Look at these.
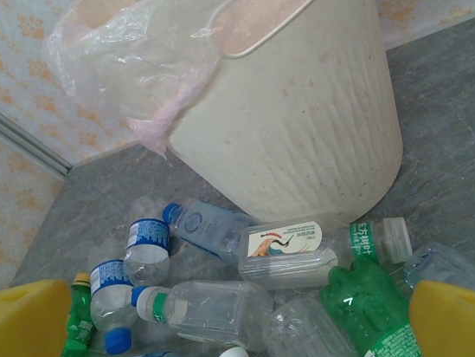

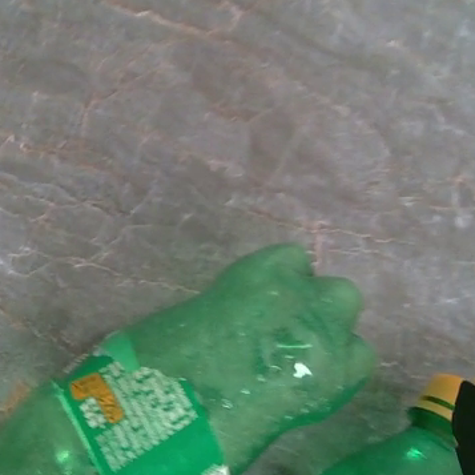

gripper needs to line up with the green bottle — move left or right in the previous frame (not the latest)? right
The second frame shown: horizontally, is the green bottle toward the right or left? left
